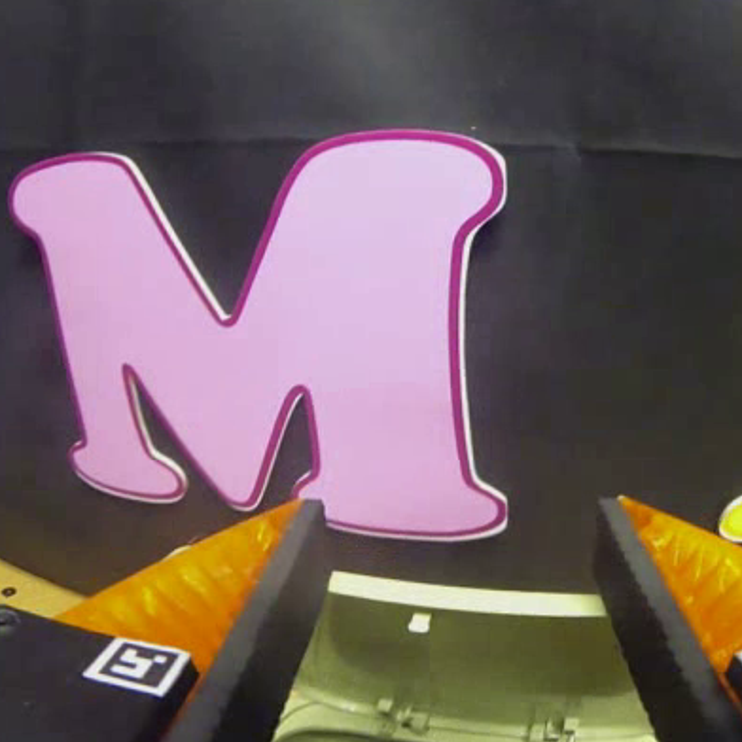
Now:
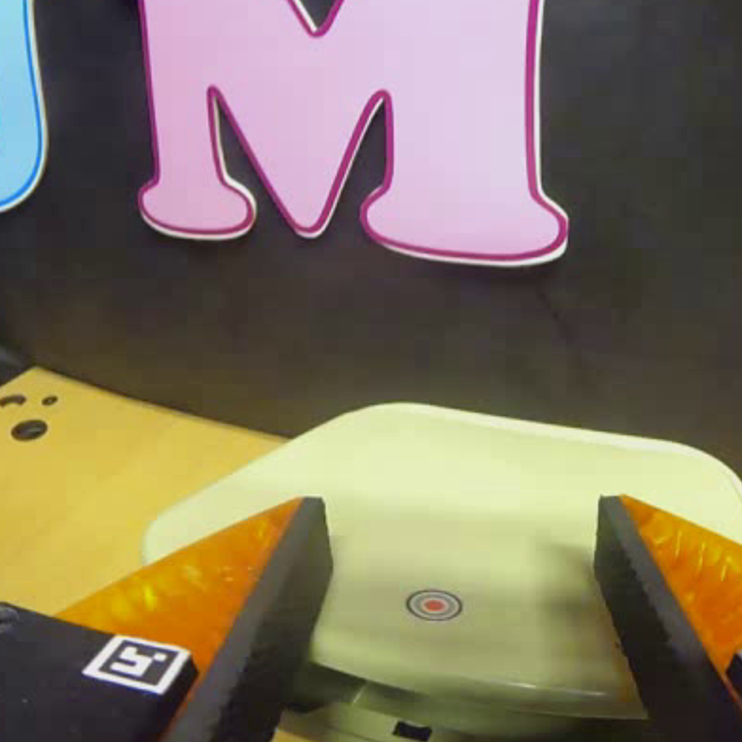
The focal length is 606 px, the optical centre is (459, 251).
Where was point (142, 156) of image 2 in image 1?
[68, 417]
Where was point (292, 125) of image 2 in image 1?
[212, 412]
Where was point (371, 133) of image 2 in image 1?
[294, 424]
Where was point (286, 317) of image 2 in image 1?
hidden
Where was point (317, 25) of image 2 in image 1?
[225, 313]
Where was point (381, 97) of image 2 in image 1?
[300, 391]
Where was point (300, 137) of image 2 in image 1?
[221, 423]
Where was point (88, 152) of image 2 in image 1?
[16, 399]
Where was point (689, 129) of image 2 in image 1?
[631, 405]
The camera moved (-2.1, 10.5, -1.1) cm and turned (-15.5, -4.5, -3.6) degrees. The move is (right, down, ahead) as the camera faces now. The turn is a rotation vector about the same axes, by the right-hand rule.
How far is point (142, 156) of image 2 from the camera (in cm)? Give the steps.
Match in image 1: (68, 417)
Lens distortion: too large to triangulate
Depth by eye ≈ 44.7 cm
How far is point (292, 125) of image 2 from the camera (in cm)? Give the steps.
Match in image 1: (212, 412)
Lens distortion: too large to triangulate
Depth by eye ≈ 40.6 cm
